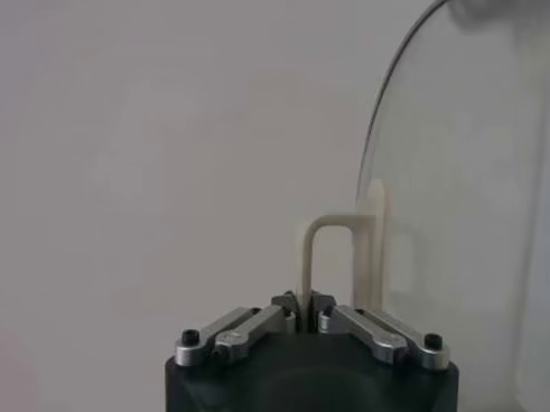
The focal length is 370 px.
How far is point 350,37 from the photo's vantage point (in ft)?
1.68

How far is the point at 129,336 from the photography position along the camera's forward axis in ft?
2.09

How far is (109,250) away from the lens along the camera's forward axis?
2.036 feet

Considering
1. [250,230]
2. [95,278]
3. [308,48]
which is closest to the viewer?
[308,48]

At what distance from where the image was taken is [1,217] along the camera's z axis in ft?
2.11

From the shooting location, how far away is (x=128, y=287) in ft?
2.05

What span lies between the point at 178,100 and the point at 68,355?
49.2 cm

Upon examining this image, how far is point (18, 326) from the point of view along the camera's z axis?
2.209ft

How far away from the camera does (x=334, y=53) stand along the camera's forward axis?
0.52 metres

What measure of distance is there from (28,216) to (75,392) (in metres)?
0.33

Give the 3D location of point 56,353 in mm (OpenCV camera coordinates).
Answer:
(-392, 264, 668)

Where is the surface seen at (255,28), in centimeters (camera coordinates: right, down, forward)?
(-2.7, -25.6, 53.2)

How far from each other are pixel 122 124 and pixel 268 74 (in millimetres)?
243

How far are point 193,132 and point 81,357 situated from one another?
44.6 cm

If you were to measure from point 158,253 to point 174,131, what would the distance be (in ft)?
0.65

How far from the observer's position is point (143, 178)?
59.3cm

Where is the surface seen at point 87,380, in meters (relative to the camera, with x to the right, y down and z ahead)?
(-0.333, 0.310, 0.661)

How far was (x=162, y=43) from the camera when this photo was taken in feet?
1.82

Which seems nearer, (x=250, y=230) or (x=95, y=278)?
(x=250, y=230)

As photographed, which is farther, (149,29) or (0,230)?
(0,230)

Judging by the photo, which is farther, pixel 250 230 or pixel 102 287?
pixel 102 287

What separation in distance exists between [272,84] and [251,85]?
32 mm

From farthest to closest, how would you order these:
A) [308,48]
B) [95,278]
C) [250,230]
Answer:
[95,278] > [250,230] > [308,48]
